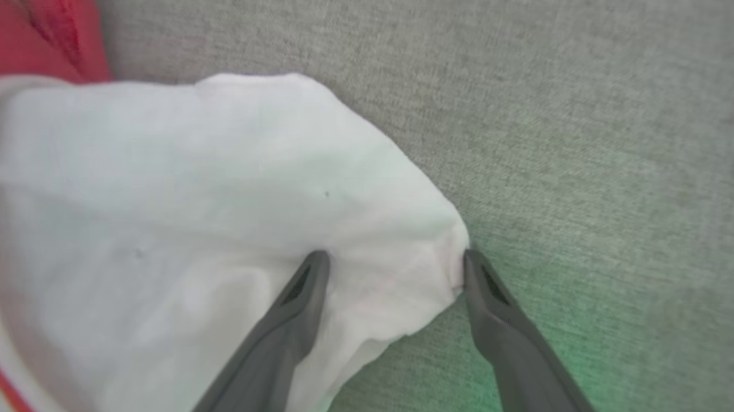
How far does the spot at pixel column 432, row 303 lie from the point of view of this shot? 9.3 centimeters
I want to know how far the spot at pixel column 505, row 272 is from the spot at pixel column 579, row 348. 3.0 centimeters
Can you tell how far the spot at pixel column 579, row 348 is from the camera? 8.6 centimeters
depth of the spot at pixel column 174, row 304 10.4 centimeters
